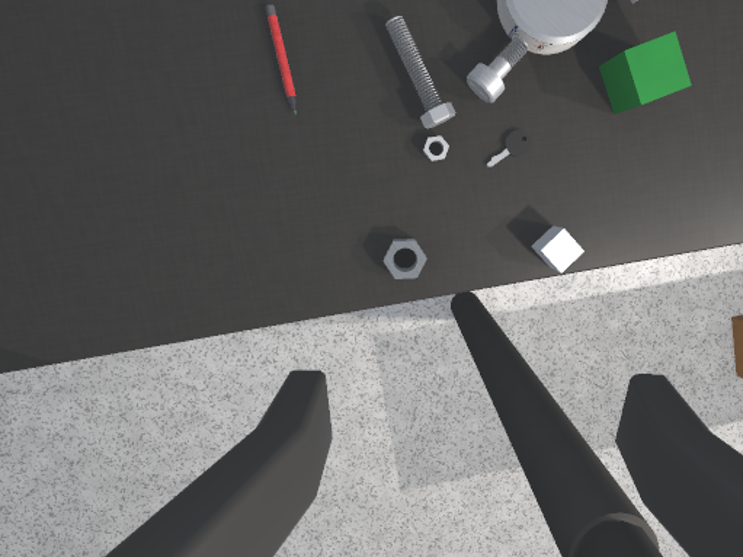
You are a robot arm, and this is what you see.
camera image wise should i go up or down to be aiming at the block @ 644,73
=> up
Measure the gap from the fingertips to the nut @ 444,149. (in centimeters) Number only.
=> 29.2
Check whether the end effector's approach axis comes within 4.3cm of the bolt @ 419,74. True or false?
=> false
